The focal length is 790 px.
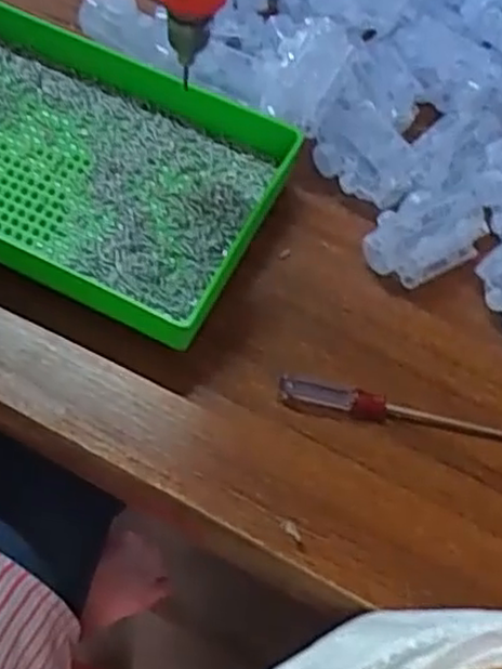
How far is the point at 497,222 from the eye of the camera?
1.535ft

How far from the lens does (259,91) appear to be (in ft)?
1.578

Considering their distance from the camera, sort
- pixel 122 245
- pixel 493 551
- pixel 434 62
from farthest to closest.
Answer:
pixel 434 62 > pixel 122 245 > pixel 493 551

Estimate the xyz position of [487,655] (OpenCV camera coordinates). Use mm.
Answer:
(77, 105, 258)

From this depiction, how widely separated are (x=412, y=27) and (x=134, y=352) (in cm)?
27.2

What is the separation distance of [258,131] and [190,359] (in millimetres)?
142

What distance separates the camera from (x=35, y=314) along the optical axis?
1.406 feet

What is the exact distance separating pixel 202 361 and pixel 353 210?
0.136 metres

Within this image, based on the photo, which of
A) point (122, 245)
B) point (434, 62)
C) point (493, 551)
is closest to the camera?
point (493, 551)

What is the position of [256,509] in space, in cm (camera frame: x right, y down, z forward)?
(0.3, 8.8, 39.7)

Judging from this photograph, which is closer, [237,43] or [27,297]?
[27,297]

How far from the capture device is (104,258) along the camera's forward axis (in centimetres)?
43.6

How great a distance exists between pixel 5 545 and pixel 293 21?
0.371m

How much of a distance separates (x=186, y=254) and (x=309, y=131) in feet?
0.352

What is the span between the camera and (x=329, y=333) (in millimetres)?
450

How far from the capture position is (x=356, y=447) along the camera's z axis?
1.367 feet

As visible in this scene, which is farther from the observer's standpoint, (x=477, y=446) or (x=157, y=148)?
(x=157, y=148)

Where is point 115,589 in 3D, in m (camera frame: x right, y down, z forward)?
(-0.141, 0.265, 0.803)

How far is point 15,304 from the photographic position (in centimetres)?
42.9

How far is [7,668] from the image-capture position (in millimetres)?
445

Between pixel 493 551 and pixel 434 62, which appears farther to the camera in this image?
pixel 434 62

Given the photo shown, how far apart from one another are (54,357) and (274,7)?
275 mm

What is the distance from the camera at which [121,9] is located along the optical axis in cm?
47.6
